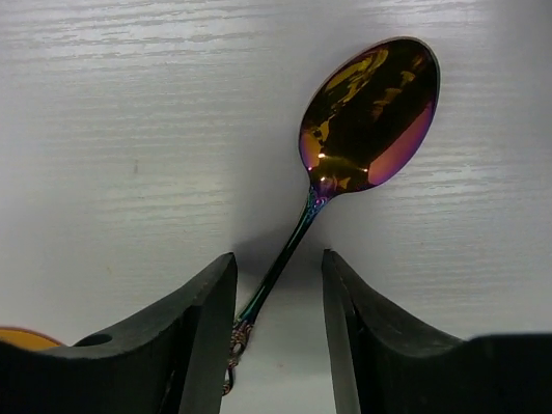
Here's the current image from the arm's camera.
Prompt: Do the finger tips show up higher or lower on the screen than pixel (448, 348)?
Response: higher

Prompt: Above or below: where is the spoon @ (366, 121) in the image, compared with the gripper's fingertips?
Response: above

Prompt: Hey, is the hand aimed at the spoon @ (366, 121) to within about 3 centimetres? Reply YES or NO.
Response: NO

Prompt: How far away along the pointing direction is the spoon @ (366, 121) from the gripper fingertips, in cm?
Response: 1.6 centimetres

